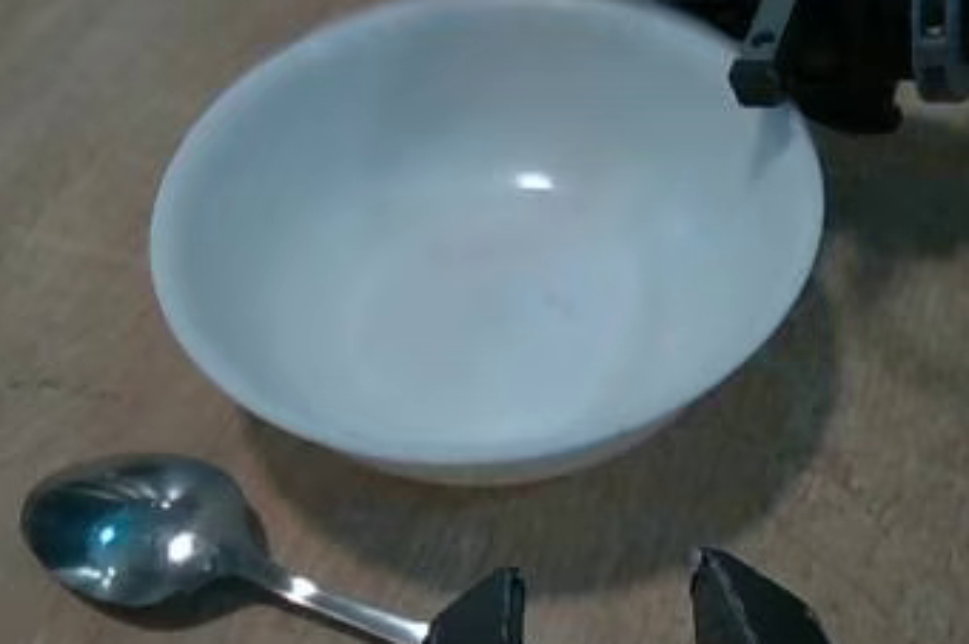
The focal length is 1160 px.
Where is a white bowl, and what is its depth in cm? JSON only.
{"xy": [477, 232], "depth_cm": 32.0}
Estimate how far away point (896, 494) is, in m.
0.271
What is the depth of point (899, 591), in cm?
25.7
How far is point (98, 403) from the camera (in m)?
0.301
